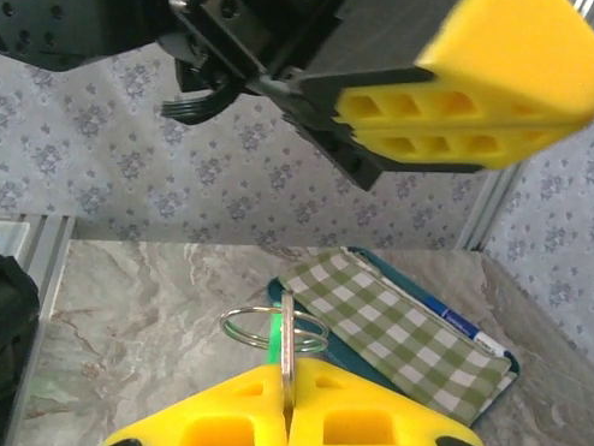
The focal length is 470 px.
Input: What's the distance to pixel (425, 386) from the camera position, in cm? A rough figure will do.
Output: 57 cm
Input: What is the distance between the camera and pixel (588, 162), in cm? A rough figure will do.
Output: 72 cm
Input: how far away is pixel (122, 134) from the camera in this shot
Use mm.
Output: 659 mm
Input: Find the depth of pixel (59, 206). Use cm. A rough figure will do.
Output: 70 cm
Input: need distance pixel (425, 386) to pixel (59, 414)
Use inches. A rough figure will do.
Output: 16 in
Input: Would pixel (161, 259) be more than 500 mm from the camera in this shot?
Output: Yes
